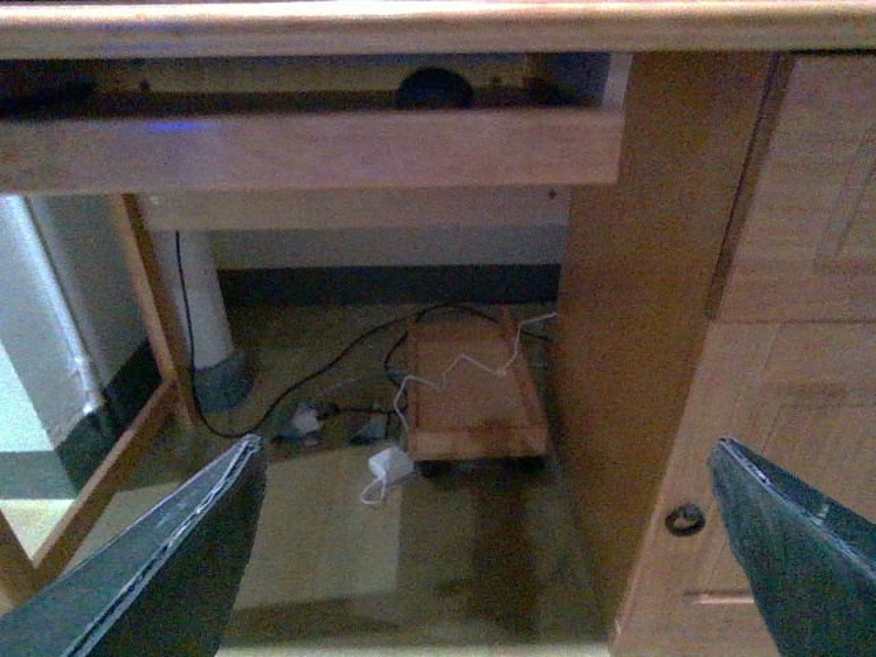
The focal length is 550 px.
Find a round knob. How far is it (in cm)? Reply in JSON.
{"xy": [683, 518], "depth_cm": 58.0}
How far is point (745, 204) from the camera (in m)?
0.404
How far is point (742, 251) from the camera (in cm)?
41.9
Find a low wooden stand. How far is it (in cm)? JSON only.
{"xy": [472, 392], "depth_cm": 108.7}
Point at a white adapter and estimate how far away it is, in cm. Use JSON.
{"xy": [392, 464], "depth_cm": 96.8}
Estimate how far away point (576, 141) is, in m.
0.379
